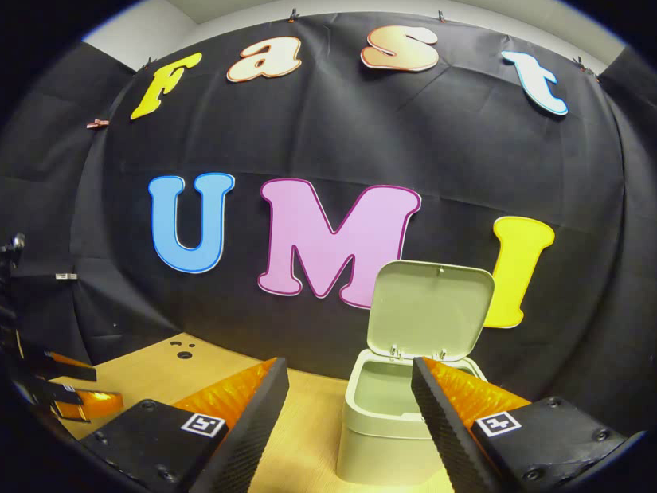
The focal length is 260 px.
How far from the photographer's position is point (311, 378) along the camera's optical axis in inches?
26.06

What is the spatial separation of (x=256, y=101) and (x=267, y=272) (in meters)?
0.496

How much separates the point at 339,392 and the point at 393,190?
1.978ft

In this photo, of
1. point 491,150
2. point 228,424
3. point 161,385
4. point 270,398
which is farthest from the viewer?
point 161,385

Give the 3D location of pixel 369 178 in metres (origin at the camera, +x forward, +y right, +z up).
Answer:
(0.507, 0.084, 0.159)

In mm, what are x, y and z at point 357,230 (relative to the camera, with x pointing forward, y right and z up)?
(524, 59, 37)

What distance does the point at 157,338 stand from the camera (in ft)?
2.522

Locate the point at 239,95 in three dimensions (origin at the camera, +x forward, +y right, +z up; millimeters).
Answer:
(534, -245, 455)

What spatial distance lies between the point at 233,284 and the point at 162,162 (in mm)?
459

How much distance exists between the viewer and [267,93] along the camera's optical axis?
531 mm

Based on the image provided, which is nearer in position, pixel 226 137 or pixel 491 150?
pixel 491 150

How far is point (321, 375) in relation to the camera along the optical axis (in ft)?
2.239

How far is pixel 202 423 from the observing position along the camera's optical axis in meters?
0.062

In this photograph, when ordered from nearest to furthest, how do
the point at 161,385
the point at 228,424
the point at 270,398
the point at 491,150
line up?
the point at 228,424, the point at 270,398, the point at 491,150, the point at 161,385

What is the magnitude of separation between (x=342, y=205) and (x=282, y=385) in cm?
44.5

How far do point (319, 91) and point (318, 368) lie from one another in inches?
33.27

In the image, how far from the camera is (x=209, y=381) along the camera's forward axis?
56.9 centimetres

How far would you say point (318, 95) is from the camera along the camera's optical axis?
510mm

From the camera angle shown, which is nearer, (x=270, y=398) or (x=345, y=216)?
(x=270, y=398)

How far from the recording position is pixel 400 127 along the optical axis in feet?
1.575

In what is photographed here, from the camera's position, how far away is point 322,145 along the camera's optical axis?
522 millimetres

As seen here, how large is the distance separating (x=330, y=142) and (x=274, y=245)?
0.288 metres

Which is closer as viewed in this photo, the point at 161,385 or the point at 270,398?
the point at 270,398
